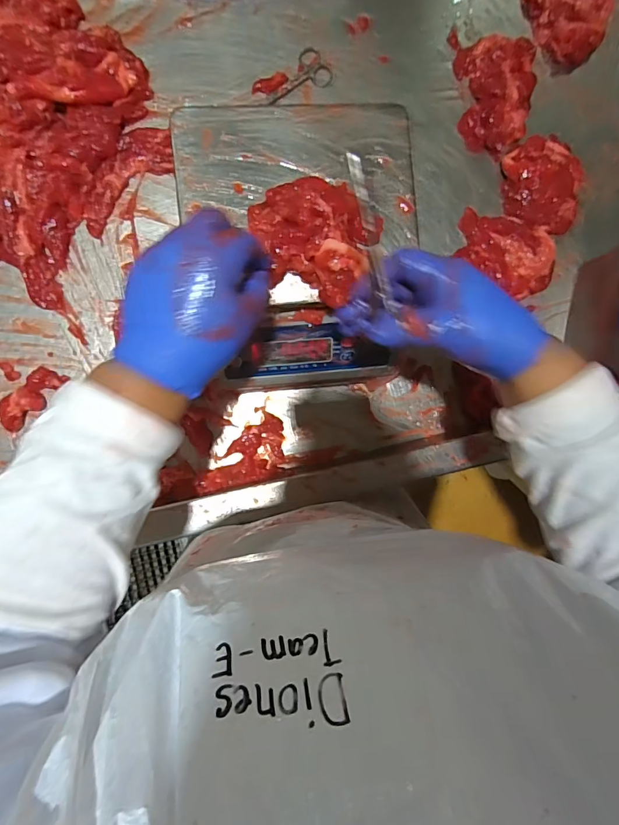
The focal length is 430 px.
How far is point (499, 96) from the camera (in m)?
0.530
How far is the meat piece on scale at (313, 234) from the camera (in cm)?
38.7
